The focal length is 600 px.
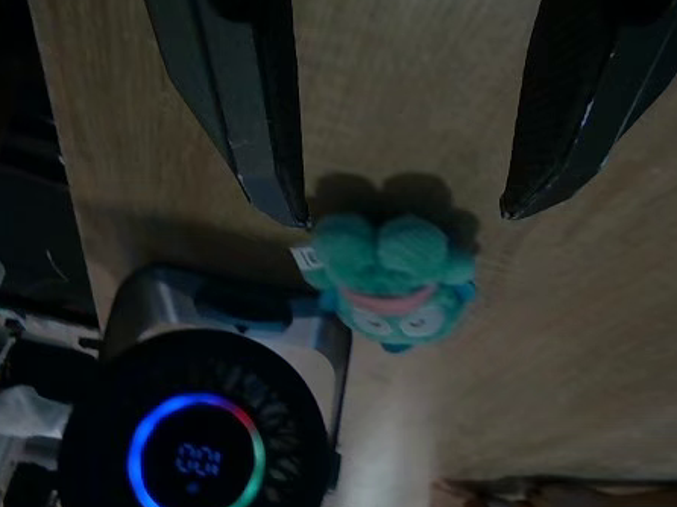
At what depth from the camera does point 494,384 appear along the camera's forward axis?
1.529 ft

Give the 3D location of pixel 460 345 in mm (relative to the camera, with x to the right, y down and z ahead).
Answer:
(83, 62, 409)

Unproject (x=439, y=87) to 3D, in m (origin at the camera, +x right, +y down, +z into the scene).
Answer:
(0.036, -0.059, 0.221)

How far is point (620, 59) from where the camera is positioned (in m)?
0.069

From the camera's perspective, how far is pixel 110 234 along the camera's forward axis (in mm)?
345

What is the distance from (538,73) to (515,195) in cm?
2.1

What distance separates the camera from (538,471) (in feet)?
2.218

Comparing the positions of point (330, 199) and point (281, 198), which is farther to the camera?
point (330, 199)

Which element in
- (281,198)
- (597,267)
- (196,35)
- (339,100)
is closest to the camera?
(196,35)

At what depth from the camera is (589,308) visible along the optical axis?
348 mm

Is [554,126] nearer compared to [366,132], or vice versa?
[554,126]

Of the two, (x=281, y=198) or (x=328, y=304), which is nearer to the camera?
(x=281, y=198)

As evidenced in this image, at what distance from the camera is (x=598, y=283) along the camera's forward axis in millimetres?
322

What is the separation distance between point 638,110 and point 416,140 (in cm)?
17.1

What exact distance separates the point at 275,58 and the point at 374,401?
483 mm

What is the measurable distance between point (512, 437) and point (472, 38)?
472mm

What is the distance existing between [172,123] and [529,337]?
0.843ft

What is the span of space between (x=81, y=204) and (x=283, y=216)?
0.255 metres

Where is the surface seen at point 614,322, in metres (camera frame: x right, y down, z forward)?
(0.165, 0.041, 0.358)

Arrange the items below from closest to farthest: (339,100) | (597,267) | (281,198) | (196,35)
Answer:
1. (196,35)
2. (281,198)
3. (339,100)
4. (597,267)

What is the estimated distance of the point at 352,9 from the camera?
19.9 centimetres

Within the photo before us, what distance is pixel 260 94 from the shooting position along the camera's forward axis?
75 millimetres

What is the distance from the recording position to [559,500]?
677 mm
